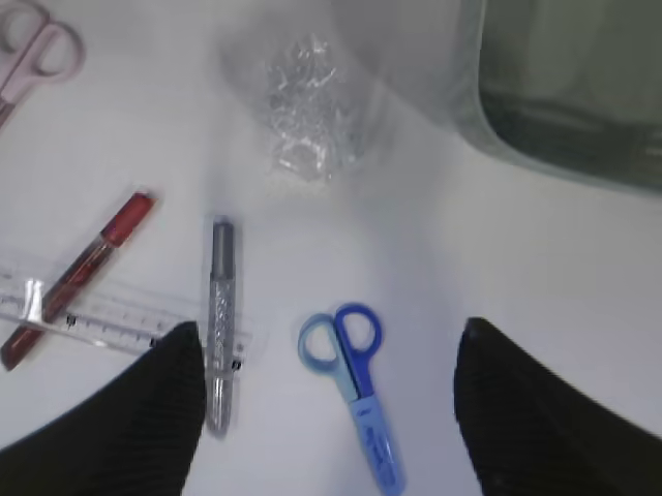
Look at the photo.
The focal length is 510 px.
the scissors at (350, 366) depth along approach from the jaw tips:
15.4 cm
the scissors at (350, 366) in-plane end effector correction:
1.6 cm to the right, then 13.7 cm down
